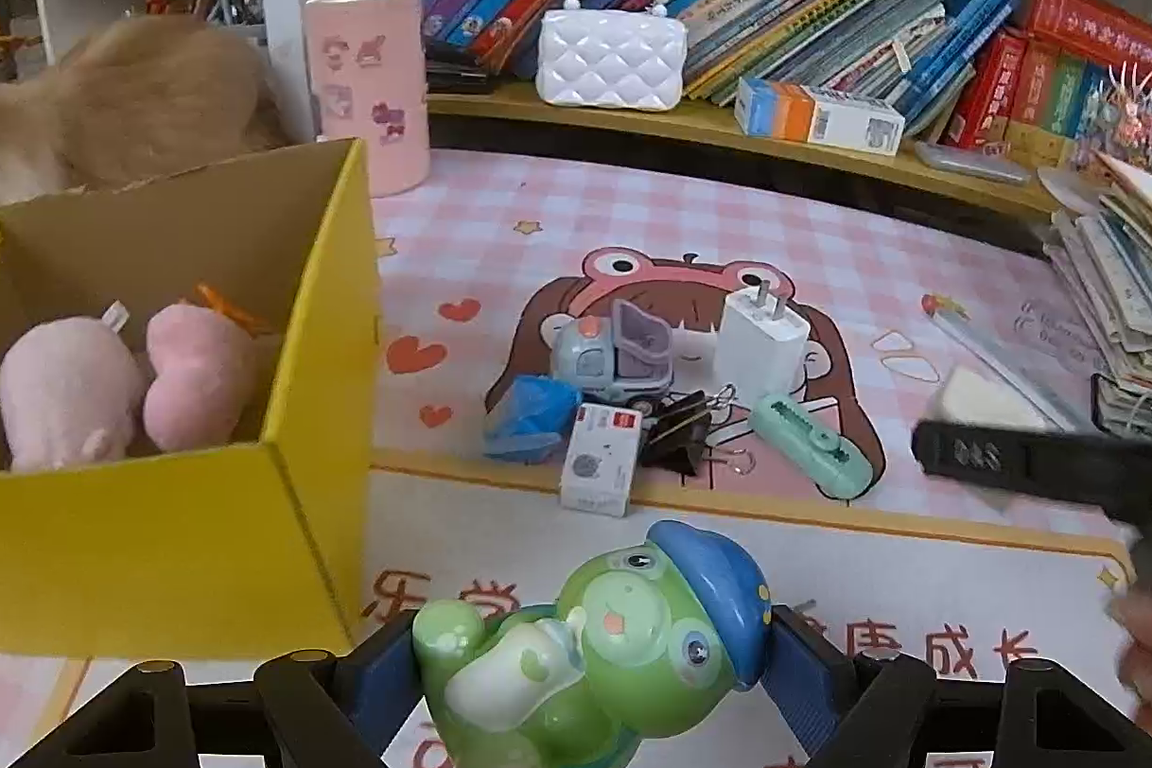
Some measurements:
**Of the statements the green frog toy is nearer or the pink cylinder at <362, 29> is nearer, regarding closeness to the lens, which one holds?**
the green frog toy is nearer

**If you kept only the pixel columns with index below width / 2, would the yellow cardboard box at <205, 554> still be visible?**
yes

**If both were identical tools, which would look smaller to this wrist camera, the green frog toy or the pink cylinder at <362, 29>?**
the pink cylinder

**If this photo were rotated 90 degrees counterclockwise, would the green frog toy be above or below the orange cat?**
above

**If a card slides sideways across the lens and the orange cat is still visible after the green frog toy is hidden, which side did the card come from, left or right?**
right

